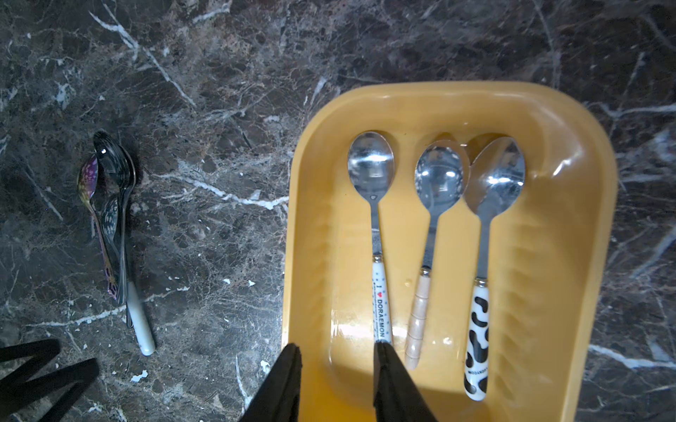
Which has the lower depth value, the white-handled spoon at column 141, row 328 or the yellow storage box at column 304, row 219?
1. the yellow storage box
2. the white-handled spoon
1
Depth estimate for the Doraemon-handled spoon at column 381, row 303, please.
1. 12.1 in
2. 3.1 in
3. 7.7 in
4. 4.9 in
3
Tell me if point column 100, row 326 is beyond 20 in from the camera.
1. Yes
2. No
2
